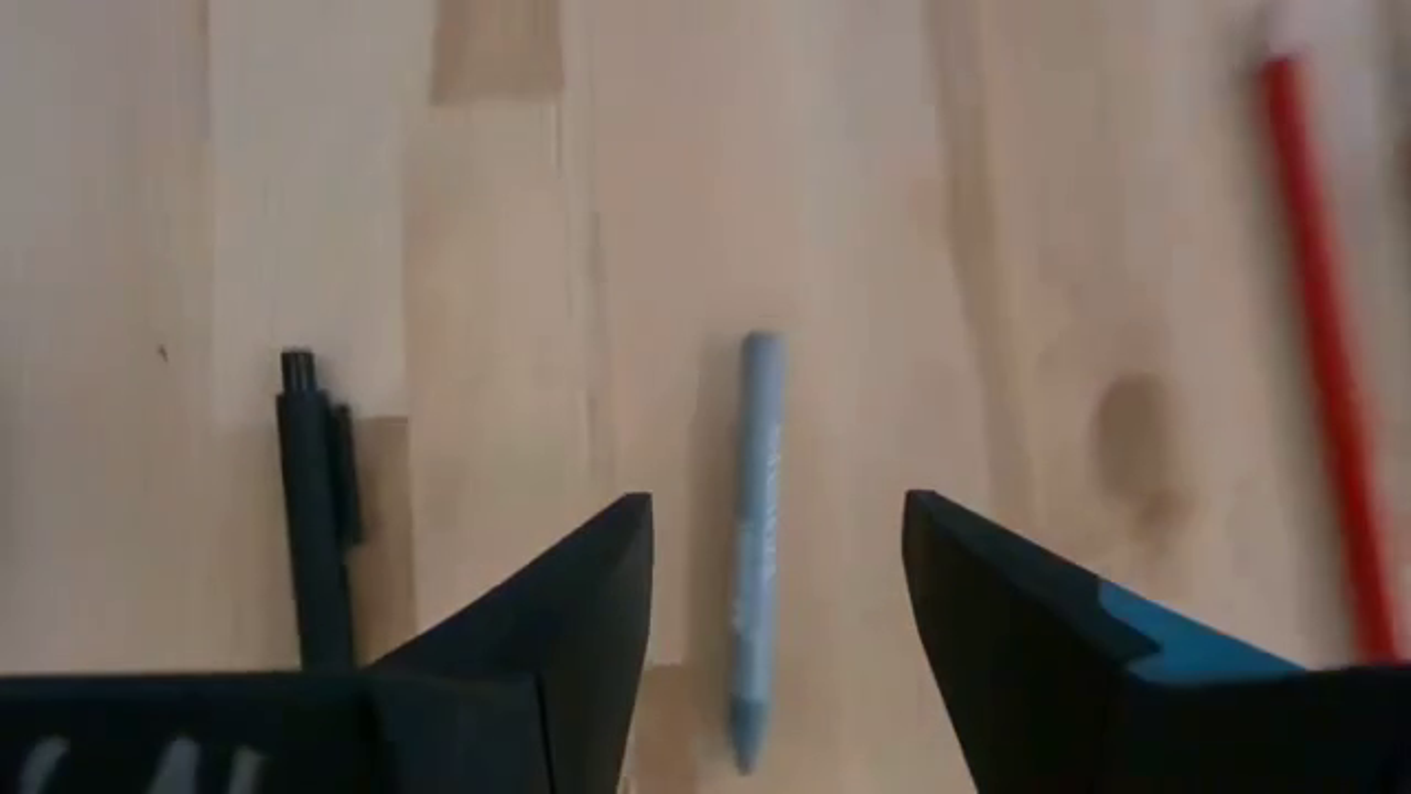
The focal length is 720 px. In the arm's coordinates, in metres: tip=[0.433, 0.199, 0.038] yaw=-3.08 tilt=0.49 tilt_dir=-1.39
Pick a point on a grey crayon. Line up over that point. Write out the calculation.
Grey crayon: at (759, 541)
Where the gripper would land: (782, 511)
Offset right in the picture: about -0.004 m
Offset up in the picture: about -0.006 m
Picture right, in the arm's axes = (cos(yaw), sin(yaw)) = (cos(-3.08), sin(-3.08)) = (-0.998, -0.062)
Picture up, in the arm's axes = (-sin(yaw), cos(yaw)) = (0.062, -0.998)
Move = offset right * picture right + offset up * picture up = -0.004 * (-0.998, -0.062) + (-0.006) * (0.062, -0.998) = (0.004, 0.006) m
Goal = tip + move = (0.433, 0.199) + (0.004, 0.006) = (0.437, 0.205) m
Length of the move = sqrt(0.004^2 + 0.006^2) = 0.007 m
Lined up before moving (within 0.02 m)? 0.007 < 0.02, so yes
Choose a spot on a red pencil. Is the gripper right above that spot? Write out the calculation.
Red pencil: at (1328, 331)
Where the gripper would land: (782, 511)
Offset right in the picture: about 0.112 m
Offset up in the picture: about 0.036 m
Picture right, in the arm's axes = (cos(yaw), sin(yaw)) = (cos(-3.08), sin(-3.08)) = (-0.998, -0.062)
Picture up, in the arm's axes = (-sin(yaw), cos(yaw)) = (0.062, -0.998)
Move = offset right * picture right + offset up * picture up = 0.112 * (-0.998, -0.062) + 0.036 * (0.062, -0.998) = (-0.110, -0.043) m
Goal = tip + move = (0.433, 0.199) + (-0.110, -0.043) = (0.323, 0.156) m
Length of the move = sqrt((-0.110)^2 + (-0.043)^2) = 0.118 m
Lined up (within 0.02 m)? 0.118 >= 0.02, so no
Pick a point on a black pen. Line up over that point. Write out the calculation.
Black pen: at (314, 519)
Where the gripper would land: (782, 511)
Offset right in the picture: about -0.092 m
Offset up in the picture: about -0.001 m
Picture right, in the arm's axes = (cos(yaw), sin(yaw)) = (cos(-3.08), sin(-3.08)) = (-0.998, -0.062)
Picture up, in the arm's axes = (-sin(yaw), cos(yaw)) = (0.062, -0.998)
Move = offset right * picture right + offset up * picture up = -0.092 * (-0.998, -0.062) + (-0.001) * (0.062, -0.998) = (0.092, 0.007) m
Goal = tip + move = (0.433, 0.199) + (0.092, 0.007) = (0.525, 0.206) m
Length of the move = sqrt(0.092^2 + 0.007^2) = 0.092 m
Lined up before moving (within 0.02 m)? 0.092 >= 0.02, so no
